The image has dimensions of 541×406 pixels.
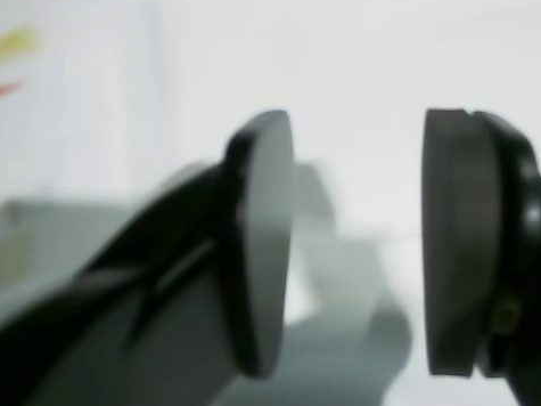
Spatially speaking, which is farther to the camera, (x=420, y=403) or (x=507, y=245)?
(x=420, y=403)

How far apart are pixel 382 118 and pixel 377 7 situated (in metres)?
0.044

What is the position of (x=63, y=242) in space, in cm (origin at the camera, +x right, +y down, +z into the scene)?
(-5.7, 1.1, 18.9)

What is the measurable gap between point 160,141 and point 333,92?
0.056 metres

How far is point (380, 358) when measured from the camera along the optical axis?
169mm

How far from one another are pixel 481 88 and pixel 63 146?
133mm

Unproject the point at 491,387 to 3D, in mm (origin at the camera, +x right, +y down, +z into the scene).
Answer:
(61, 51, 164)

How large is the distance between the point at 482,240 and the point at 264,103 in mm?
128

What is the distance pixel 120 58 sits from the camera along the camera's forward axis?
21.2 centimetres

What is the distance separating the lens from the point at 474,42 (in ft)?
0.667

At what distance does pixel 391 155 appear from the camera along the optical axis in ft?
0.626

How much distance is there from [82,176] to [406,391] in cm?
11.4

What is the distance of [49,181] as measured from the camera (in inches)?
7.76

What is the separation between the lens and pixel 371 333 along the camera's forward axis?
0.172 m

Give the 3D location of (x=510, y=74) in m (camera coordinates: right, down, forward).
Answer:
(0.081, -0.043, 0.197)

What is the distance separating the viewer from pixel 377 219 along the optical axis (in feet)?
0.603

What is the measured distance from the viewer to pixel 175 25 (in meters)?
0.216

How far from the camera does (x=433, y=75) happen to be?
200 millimetres

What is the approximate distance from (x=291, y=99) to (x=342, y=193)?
36mm
